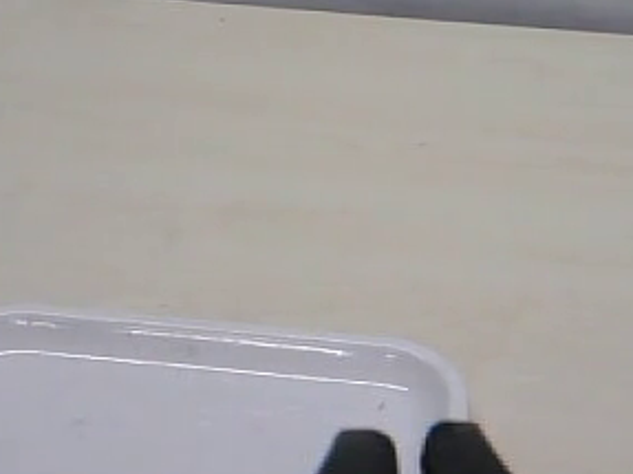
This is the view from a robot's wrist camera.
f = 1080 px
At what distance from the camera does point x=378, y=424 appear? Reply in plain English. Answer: Around 39.6 cm.
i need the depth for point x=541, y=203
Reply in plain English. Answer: It's 51.0 cm away.
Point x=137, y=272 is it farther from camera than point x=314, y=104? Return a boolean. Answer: False
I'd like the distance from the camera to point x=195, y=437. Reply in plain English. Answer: I'd estimate 39.2 cm.
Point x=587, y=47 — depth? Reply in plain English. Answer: It's about 65.0 cm away.
